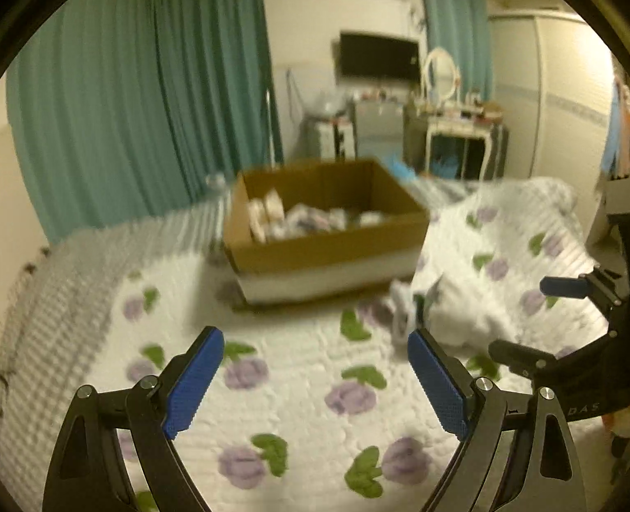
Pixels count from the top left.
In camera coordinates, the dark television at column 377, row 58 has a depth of 5 feet.
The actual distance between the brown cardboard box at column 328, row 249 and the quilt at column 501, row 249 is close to 1 foot.
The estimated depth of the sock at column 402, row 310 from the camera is 1 foot.
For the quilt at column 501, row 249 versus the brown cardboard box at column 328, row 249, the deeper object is the quilt.
